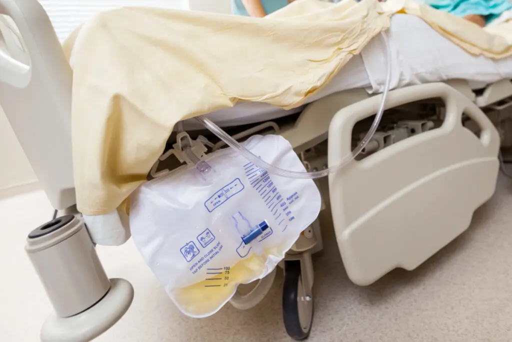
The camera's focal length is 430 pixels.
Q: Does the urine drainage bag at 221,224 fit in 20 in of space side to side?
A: Yes.
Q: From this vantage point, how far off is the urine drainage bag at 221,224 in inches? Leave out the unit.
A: 21.0
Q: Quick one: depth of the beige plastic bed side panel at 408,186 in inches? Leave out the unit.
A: 29.0
